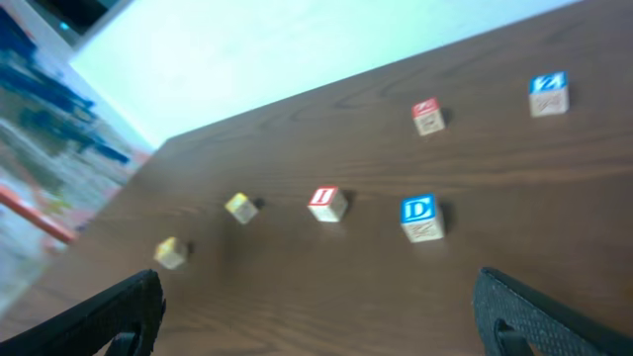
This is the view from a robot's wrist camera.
The camera sees the point at (274,166) at a depth of 54.4 centimetres.
Between the point at (16,149) and the point at (145,288), the lens is nearest to the point at (145,288).
The distance between the lens and the point at (51,51) is 108.3 centimetres.
Seen from the camera, the point at (161,223) lies at a depth of 61.2 centimetres.
